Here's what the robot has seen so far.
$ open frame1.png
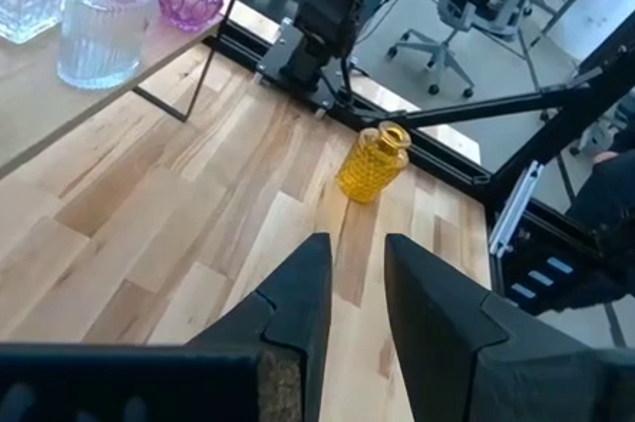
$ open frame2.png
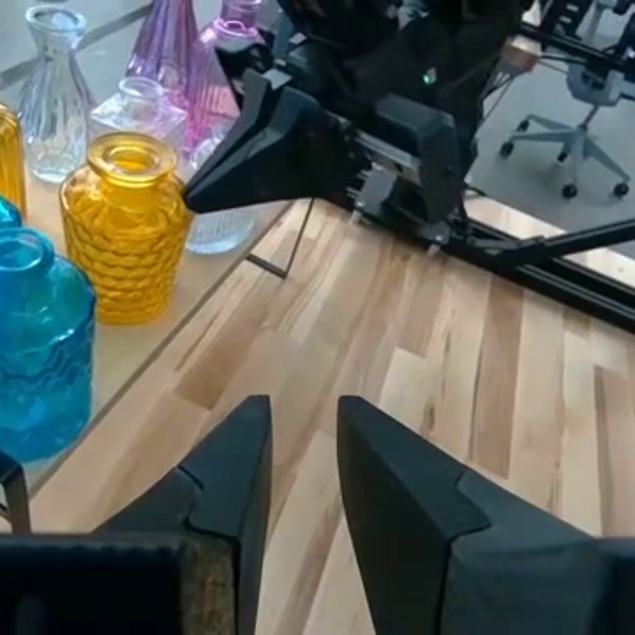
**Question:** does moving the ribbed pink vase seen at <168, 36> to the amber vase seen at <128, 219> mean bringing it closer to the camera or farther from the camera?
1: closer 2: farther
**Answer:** 1: closer

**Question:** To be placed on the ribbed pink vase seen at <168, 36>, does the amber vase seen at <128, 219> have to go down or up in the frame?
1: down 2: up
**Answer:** 2: up

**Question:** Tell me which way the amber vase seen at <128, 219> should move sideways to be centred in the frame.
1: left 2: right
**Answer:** 2: right

